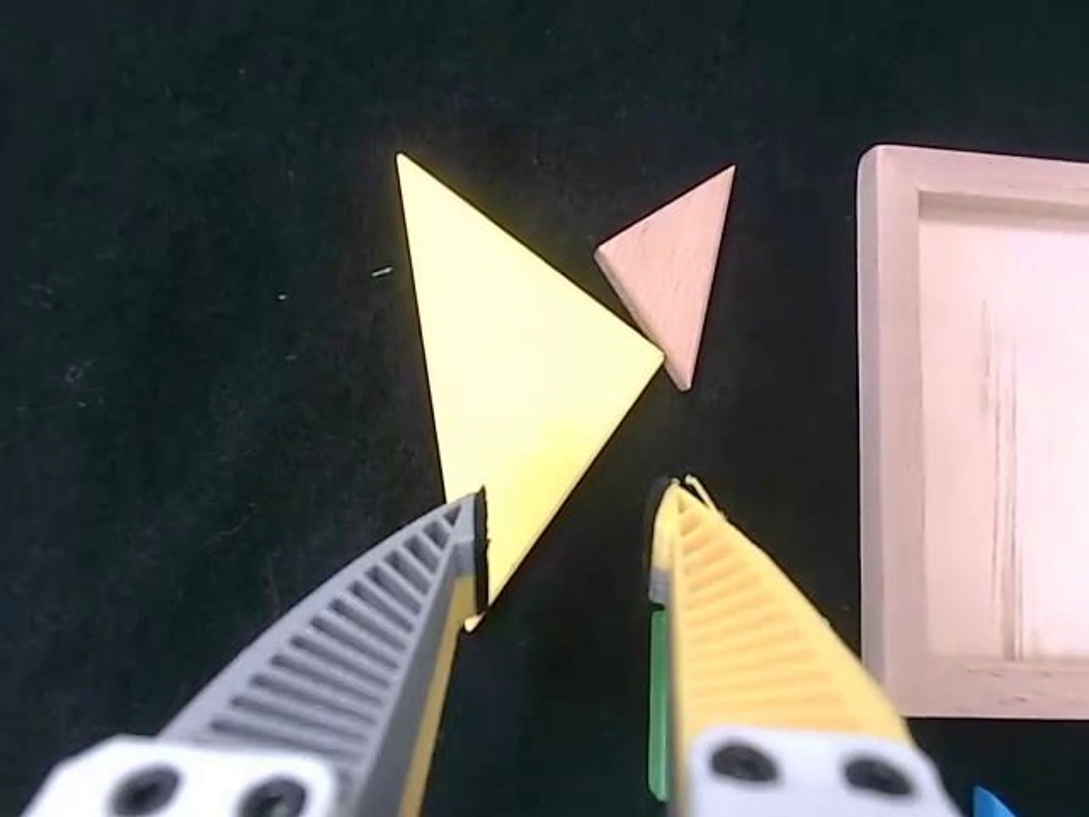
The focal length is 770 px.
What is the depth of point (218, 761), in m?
0.074
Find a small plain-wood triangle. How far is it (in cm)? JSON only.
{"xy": [672, 274], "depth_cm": 16.5}
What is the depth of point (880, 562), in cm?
15.9
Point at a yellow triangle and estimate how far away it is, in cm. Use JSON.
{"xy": [513, 377], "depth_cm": 15.6}
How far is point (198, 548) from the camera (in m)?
0.150
